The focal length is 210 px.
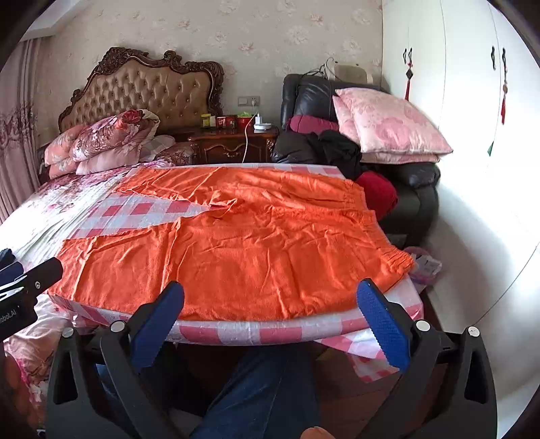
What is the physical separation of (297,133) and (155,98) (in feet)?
4.161

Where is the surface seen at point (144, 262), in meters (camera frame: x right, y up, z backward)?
(-0.235, -0.072, -0.334)

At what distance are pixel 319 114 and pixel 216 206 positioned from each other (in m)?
1.045

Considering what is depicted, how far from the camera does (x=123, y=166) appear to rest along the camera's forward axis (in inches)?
44.84

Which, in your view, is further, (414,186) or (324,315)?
(414,186)

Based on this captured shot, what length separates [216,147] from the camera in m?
1.258

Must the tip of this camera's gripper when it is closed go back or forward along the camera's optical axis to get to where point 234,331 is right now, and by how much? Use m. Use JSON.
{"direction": "forward", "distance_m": 0.125}

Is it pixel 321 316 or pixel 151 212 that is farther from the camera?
pixel 151 212

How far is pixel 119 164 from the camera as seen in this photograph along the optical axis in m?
1.110

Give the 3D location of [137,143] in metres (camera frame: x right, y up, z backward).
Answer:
(-0.941, 0.570, -1.168)

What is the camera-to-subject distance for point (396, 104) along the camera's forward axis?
81.6 centimetres

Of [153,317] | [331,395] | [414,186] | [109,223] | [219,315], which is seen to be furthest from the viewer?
[414,186]

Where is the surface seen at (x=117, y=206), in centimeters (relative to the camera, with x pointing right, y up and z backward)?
(-45.6, 5.3, -49.8)

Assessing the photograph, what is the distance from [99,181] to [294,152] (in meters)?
1.209

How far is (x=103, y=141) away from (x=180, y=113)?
0.688 m

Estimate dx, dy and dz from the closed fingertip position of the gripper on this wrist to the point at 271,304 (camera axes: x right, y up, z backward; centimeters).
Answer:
(0.0, -7.8, -15.2)

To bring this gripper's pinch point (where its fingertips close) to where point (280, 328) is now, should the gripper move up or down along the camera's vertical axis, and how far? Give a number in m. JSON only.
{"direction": "down", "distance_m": 0.104}

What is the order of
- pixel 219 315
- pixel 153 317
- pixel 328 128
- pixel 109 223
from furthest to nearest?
pixel 328 128, pixel 109 223, pixel 219 315, pixel 153 317

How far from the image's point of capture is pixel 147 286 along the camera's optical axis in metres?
0.294

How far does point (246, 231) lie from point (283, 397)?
0.306 meters

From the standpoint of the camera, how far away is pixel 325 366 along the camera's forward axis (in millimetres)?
712

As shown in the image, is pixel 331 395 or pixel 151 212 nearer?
pixel 151 212

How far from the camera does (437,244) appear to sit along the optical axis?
0.861 metres

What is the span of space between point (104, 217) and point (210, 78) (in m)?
1.389

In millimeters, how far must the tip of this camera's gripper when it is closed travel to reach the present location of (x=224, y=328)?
179

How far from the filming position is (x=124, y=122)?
0.963 m

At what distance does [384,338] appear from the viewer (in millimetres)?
73
